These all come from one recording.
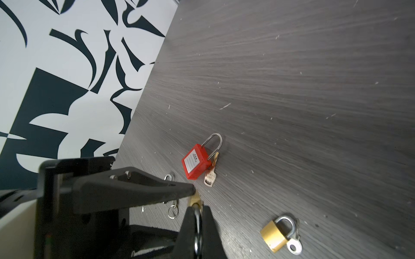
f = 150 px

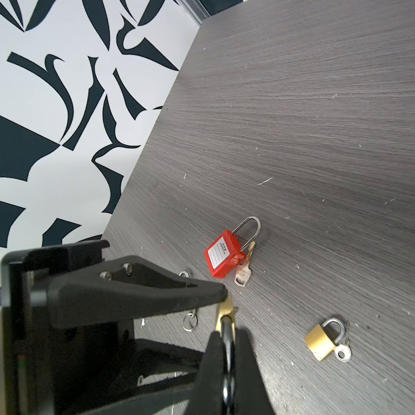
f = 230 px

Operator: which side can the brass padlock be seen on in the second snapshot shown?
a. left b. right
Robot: b. right
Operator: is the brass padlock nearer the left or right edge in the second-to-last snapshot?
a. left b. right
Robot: b. right
